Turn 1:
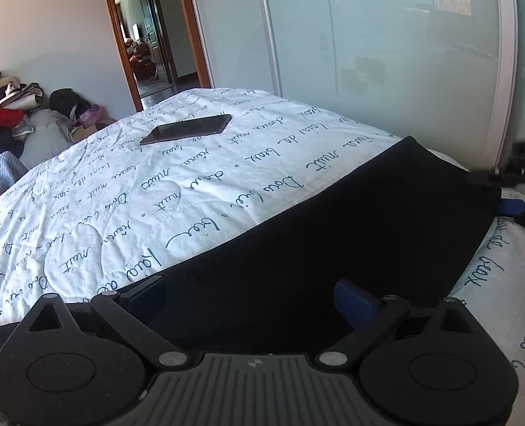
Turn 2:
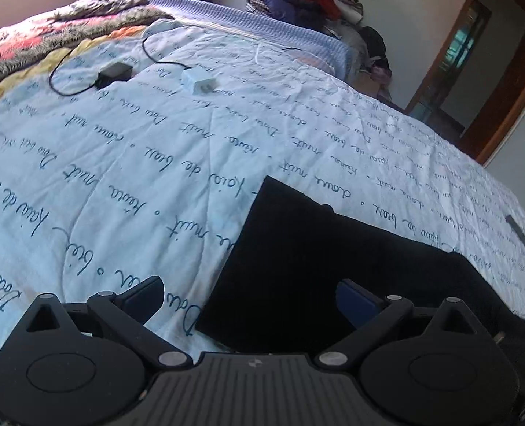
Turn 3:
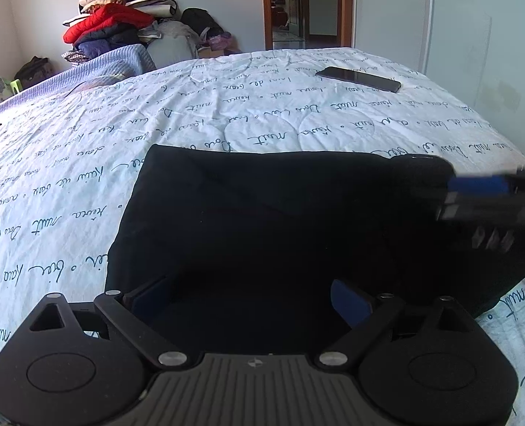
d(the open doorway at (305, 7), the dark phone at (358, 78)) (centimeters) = 377
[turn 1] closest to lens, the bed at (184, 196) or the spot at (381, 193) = spot at (381, 193)
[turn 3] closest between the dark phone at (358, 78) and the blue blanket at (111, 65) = dark phone
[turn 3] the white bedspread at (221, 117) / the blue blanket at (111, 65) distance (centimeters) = 92
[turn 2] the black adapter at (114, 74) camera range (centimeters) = 38
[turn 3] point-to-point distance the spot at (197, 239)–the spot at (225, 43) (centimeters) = 230
